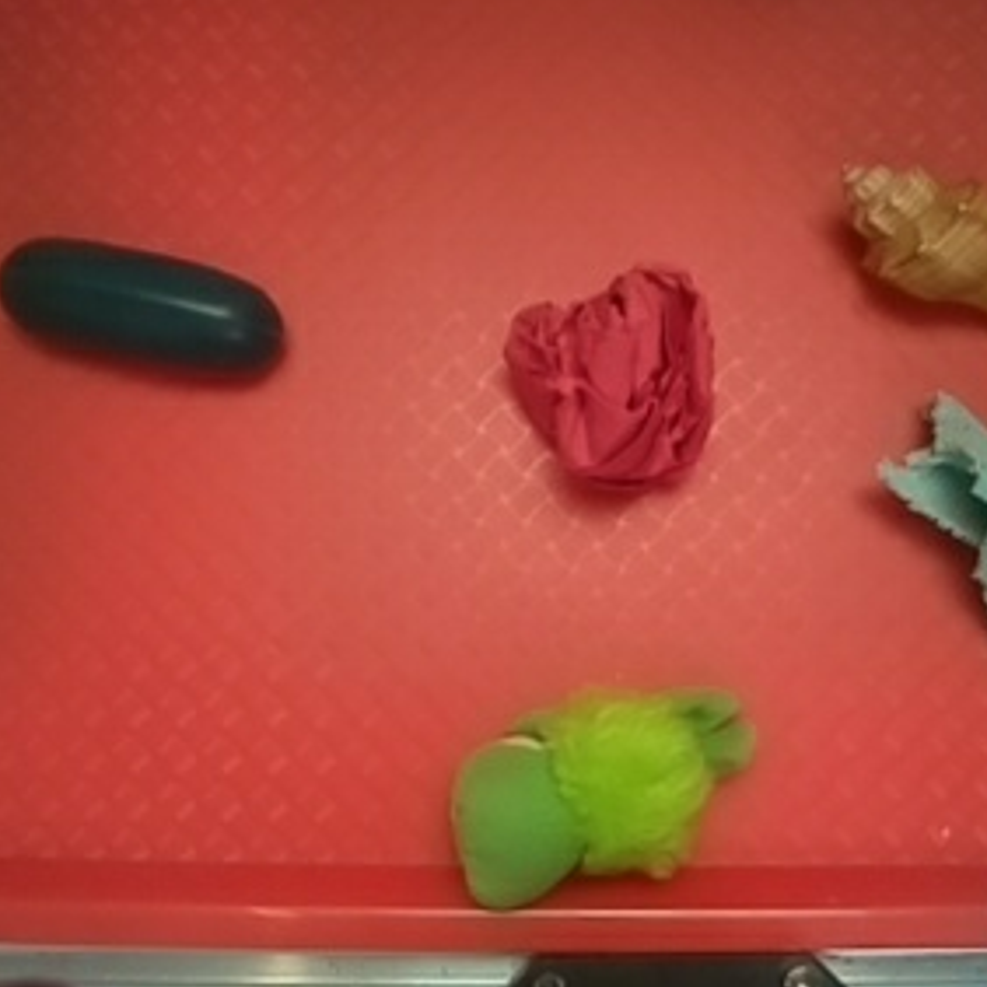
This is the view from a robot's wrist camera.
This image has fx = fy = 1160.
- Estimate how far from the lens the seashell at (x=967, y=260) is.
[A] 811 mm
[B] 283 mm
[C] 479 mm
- [B]
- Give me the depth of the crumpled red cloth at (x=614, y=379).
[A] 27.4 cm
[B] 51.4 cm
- [A]
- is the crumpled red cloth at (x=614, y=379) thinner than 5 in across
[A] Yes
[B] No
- [A]
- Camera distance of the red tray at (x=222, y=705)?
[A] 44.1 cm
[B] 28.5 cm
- [B]
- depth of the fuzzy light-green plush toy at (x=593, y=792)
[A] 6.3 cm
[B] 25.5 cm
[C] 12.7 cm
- [B]
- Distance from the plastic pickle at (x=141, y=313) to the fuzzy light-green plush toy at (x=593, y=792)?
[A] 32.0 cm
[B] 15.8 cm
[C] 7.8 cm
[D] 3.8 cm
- [B]
